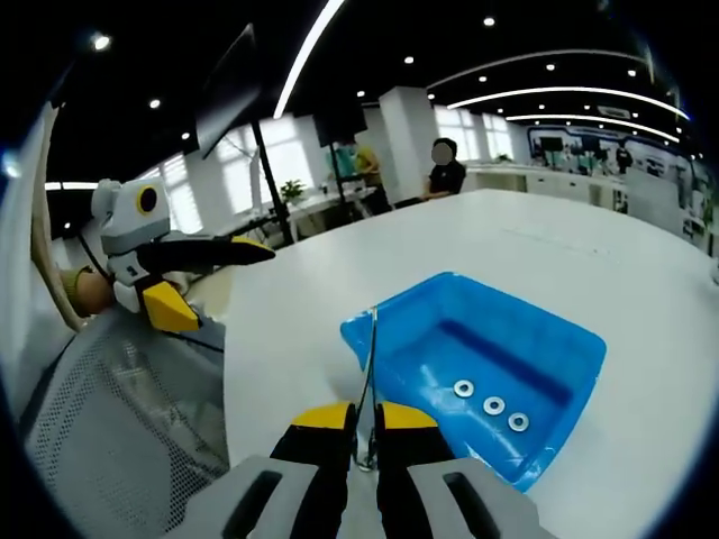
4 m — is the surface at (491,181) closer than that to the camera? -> Yes.
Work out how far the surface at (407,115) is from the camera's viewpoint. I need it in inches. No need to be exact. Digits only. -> 124
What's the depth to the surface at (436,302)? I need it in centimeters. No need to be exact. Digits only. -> 22
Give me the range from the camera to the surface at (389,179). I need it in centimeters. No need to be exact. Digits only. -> 442
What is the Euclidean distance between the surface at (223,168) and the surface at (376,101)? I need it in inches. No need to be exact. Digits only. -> 131
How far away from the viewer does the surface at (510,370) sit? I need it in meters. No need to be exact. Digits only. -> 0.16
